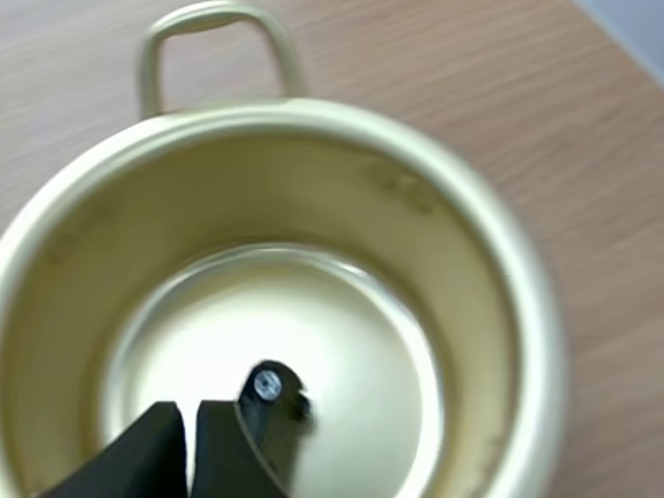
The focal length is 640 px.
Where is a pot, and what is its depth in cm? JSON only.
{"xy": [291, 228], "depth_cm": 23.7}
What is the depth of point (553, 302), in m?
0.16
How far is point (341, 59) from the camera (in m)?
0.31
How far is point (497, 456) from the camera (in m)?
0.15
